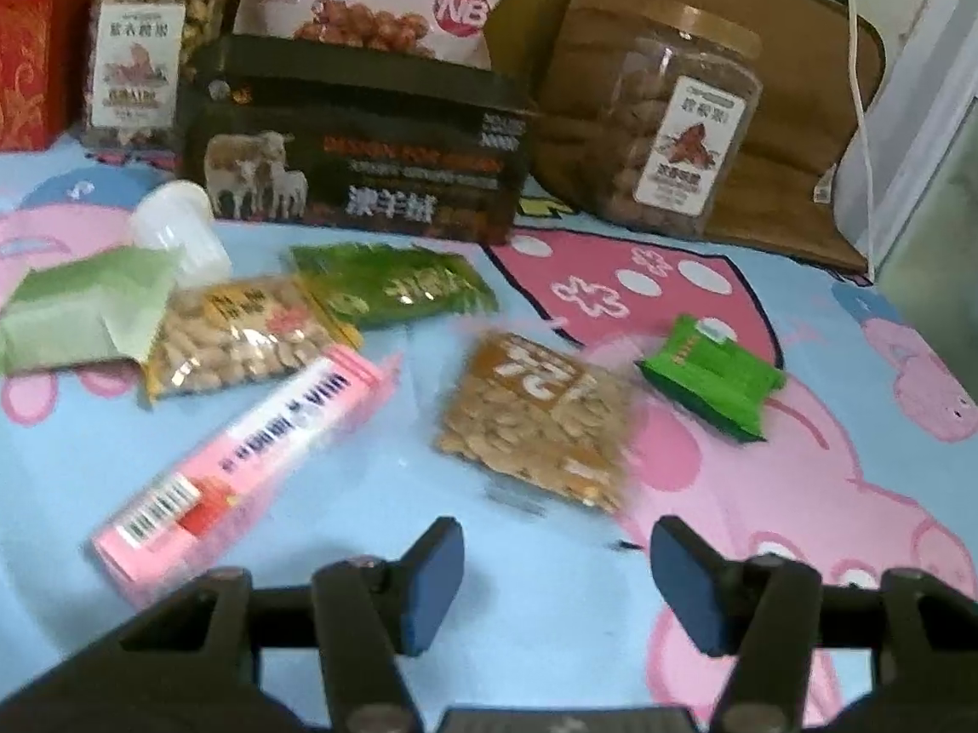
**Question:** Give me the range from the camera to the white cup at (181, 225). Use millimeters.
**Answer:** approximately 230 mm

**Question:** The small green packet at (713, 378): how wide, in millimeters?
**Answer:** approximately 61 mm

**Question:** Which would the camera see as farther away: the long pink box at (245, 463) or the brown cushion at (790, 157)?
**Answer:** the brown cushion

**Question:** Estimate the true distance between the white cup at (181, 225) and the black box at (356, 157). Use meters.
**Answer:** approximately 0.110 m

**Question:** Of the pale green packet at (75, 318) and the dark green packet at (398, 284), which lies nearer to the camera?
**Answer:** the pale green packet

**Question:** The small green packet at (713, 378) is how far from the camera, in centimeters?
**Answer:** approximately 31.2 cm

